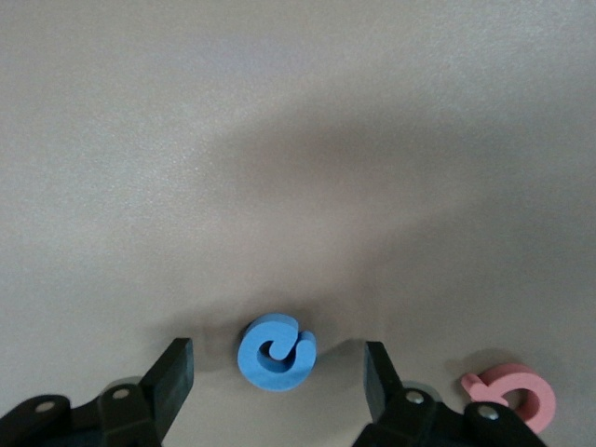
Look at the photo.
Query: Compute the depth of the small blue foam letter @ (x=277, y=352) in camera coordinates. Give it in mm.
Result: about 149mm
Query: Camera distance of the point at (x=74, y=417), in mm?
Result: about 107mm
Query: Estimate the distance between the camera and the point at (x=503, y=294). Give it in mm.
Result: about 152mm
